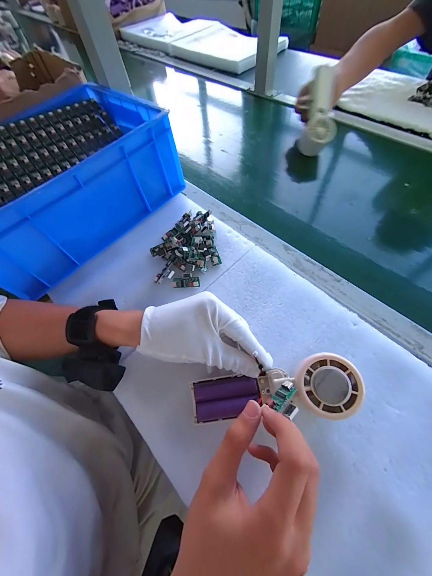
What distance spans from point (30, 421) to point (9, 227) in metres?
0.216

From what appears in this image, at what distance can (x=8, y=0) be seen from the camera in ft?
5.364

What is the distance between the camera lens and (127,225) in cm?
39.6

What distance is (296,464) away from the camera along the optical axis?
15.1 cm

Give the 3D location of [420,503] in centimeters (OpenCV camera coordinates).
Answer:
(18.3, 19.2, 20.9)

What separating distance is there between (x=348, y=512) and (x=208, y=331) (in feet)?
0.667

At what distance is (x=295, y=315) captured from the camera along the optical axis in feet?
0.985

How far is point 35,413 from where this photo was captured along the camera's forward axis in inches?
8.78

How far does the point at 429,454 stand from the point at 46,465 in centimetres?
35.7

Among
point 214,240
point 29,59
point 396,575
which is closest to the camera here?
point 396,575

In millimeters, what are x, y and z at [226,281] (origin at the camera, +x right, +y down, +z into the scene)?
(15, -9, 333)

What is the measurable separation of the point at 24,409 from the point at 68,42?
6.970ft

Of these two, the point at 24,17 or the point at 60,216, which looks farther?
the point at 24,17

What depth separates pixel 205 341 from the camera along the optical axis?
0.229m

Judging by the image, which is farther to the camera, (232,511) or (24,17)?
(24,17)

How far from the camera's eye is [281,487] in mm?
148

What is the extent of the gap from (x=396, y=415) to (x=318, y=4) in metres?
2.799

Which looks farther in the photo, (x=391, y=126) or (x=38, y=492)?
(x=391, y=126)

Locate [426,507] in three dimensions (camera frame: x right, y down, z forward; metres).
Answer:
(0.186, 0.195, 0.207)

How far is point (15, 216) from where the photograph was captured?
0.274 m

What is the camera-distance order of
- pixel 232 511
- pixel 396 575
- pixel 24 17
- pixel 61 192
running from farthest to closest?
pixel 24 17 → pixel 61 192 → pixel 396 575 → pixel 232 511

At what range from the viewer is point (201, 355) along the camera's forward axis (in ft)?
0.757

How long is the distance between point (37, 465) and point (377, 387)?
0.338 metres
